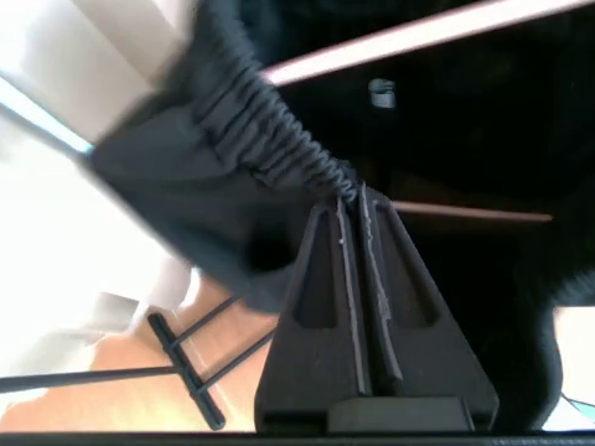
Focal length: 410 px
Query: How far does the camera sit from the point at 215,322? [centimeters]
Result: About 130 cm
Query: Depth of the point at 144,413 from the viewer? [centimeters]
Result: About 126 cm
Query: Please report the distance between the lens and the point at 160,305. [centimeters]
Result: About 125 cm
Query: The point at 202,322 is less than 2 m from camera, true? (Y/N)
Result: Y
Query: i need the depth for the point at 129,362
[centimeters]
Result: About 132 cm
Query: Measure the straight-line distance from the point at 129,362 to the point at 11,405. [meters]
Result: About 0.40 m
